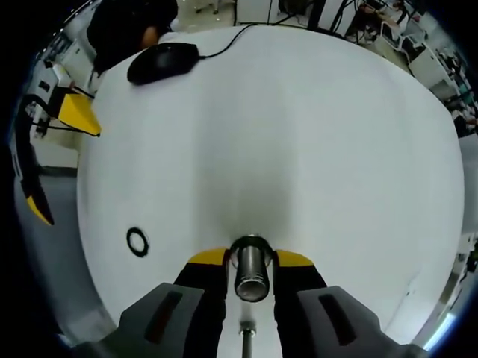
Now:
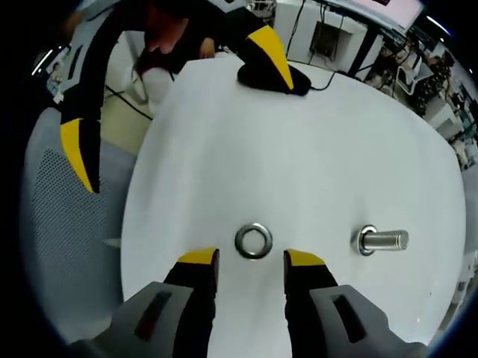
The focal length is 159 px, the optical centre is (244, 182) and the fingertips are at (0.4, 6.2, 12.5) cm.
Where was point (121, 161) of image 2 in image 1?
[64, 187]
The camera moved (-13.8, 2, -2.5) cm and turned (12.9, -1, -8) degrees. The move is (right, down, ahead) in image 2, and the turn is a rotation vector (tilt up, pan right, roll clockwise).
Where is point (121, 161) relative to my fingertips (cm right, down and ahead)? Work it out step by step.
In image 1: (64, 187)
Lens distortion: too large to triangulate
Estimated depth ≈ 16.1 cm
Right of the camera ≈ -16.2 cm
Down from the camera ≈ -2.8 cm
Offset = (right, down, depth) - fingertips = (-16.2, -2.8, 16.1) - (0.4, 6.2, 12.5) = (-16.6, -9.0, 3.6) cm
Is that point where the fingertips would close? no
